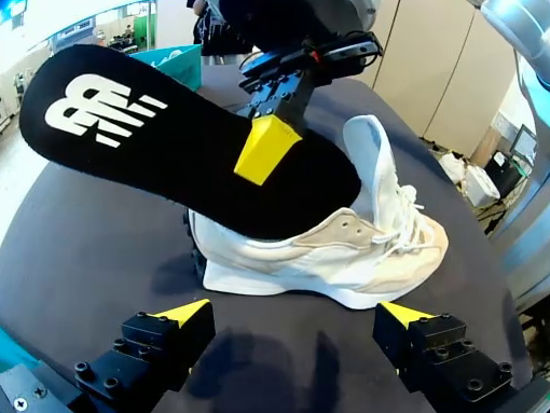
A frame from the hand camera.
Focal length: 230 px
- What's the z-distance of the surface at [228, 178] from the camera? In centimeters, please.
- 12.8 centimeters
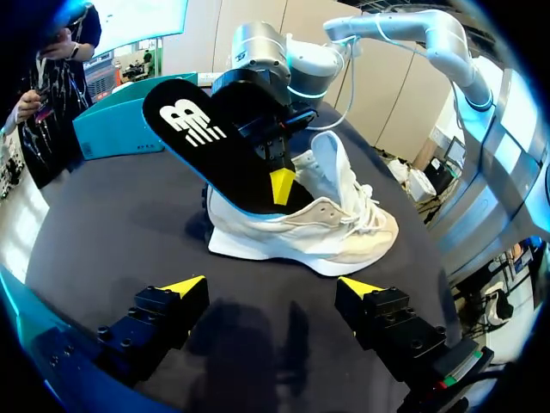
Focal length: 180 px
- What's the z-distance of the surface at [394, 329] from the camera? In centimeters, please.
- 4.5 centimeters
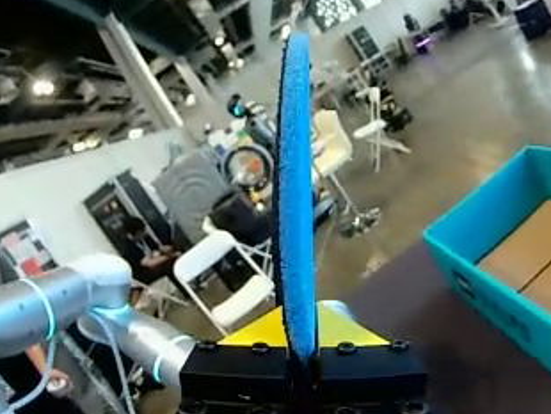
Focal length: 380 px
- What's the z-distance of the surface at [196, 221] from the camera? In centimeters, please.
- 321.8 centimeters
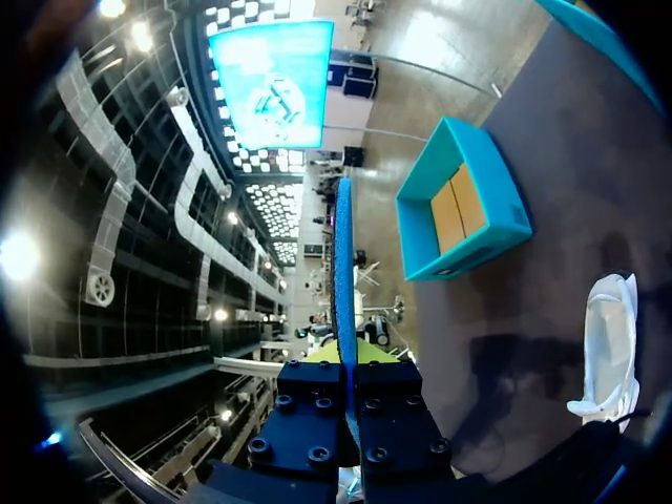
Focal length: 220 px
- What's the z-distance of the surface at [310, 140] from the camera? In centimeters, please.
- 145.2 centimeters
